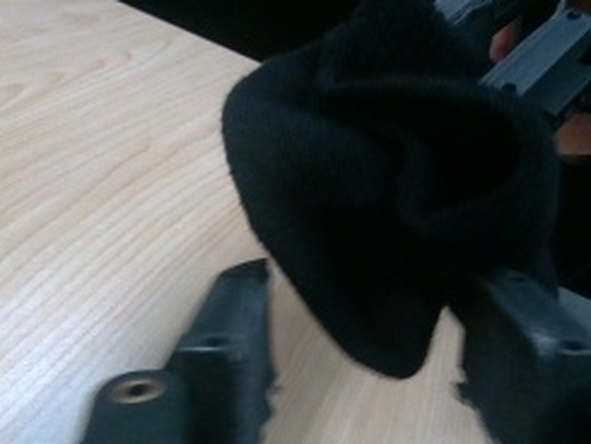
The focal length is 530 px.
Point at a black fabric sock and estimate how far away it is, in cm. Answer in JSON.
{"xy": [394, 162], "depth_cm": 9.4}
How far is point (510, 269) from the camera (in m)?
0.10
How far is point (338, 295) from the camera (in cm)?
11.9
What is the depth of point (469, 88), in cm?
8.9
